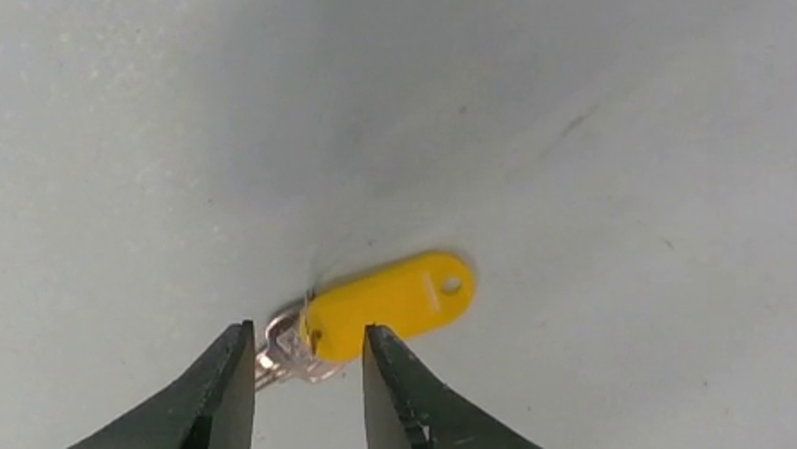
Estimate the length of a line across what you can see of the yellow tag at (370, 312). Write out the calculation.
Actual size ≈ 4.9 cm
Opposite edges: (305, 337), (473, 274)
Apparent size = sqrt((473 - 305)^2 + (337 - 274)^2) = 179 px
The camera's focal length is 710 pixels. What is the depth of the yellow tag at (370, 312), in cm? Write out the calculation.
Depth = focal length * actual size / apparent size = 710 * 4.9 / 179 = 19.4 cm
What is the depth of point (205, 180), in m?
0.178
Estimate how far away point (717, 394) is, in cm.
21.4
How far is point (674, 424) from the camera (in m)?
0.219
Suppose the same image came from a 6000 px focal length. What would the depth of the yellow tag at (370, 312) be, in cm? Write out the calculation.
Depth = focal length * actual size / apparent size = 6000 * 4.9 / 179 = 164.2 cm
